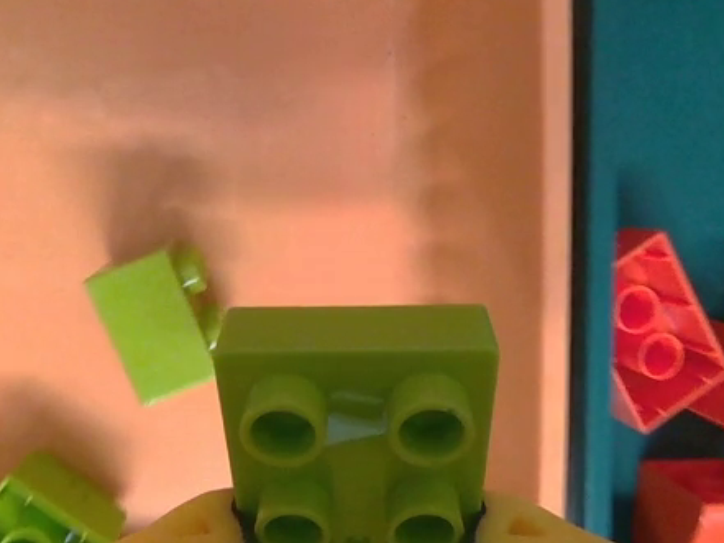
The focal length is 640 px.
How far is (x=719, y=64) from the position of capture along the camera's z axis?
0.194 metres

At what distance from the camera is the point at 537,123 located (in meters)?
0.132

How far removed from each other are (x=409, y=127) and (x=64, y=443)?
12.8cm

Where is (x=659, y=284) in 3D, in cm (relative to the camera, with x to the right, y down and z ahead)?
(8.3, 0.4, 18.0)

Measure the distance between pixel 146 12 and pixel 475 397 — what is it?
0.451 ft

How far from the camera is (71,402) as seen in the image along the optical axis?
0.170 metres

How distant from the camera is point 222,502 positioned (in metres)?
0.085

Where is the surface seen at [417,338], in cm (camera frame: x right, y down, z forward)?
(0.6, 0.8, 7.5)

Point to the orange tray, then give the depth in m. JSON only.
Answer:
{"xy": [15, 68], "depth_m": 0.159}

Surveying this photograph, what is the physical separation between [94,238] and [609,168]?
12.6 cm

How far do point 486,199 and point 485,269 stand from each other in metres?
0.017

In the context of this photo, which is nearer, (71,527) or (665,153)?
(71,527)

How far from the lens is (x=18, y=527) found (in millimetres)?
152

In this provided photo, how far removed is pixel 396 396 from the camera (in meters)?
0.074

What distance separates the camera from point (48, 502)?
0.495 feet

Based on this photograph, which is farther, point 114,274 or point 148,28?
point 148,28

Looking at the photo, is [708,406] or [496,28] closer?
[496,28]

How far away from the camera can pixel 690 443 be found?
0.676 feet
